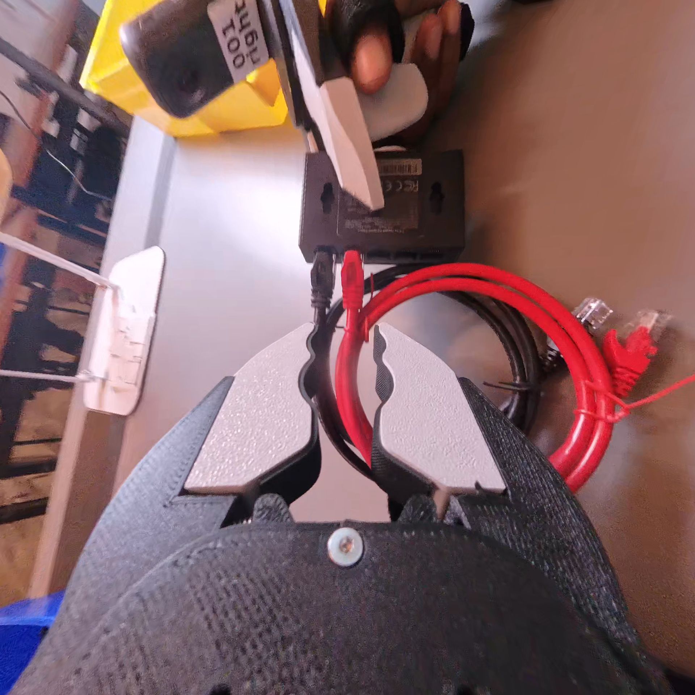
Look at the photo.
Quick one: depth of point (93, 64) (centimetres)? Roughly 35.7 cm.
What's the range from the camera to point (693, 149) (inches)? Roughly 5.2 in.
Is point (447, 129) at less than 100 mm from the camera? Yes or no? No.
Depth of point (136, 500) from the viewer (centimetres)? Roughly 6.0 cm.
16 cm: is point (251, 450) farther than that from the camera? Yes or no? No.
